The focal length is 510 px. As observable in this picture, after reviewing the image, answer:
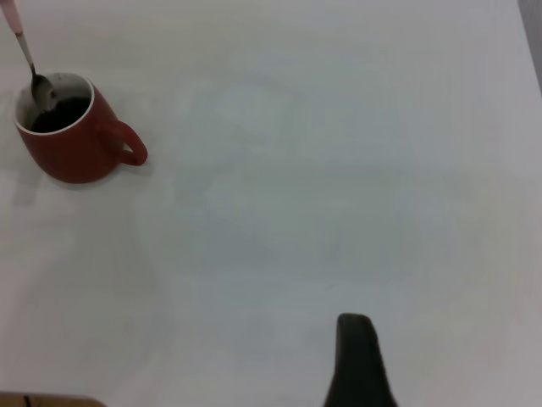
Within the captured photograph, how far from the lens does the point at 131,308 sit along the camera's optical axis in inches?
19.74

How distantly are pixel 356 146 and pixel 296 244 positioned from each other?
0.143 m

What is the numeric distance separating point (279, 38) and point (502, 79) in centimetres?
28.0

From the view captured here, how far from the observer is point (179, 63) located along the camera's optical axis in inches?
25.80

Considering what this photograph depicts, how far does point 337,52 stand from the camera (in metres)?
0.658

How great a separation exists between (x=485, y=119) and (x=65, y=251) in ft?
1.605

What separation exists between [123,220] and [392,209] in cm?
28.6

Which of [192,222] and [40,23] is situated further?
[40,23]

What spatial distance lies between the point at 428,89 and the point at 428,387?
1.144 feet

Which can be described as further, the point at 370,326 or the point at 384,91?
the point at 384,91

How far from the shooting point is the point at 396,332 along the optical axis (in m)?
0.486

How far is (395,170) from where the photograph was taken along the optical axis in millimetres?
572

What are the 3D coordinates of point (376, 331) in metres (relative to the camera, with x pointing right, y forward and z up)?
(0.103, 0.487, -0.117)

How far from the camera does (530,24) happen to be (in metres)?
0.690

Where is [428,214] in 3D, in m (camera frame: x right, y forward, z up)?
(0.170, 0.545, -0.007)

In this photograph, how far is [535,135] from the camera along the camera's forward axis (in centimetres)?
59.1

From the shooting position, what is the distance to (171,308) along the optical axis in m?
0.501

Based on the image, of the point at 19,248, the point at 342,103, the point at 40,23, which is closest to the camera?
the point at 19,248

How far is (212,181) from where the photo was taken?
569 millimetres

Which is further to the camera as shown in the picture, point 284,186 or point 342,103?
point 342,103

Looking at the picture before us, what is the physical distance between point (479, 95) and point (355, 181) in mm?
197

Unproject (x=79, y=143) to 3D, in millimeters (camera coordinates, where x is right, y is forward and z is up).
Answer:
(-186, 515, 64)

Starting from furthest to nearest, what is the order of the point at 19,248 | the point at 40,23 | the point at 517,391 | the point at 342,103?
the point at 40,23 → the point at 342,103 → the point at 19,248 → the point at 517,391
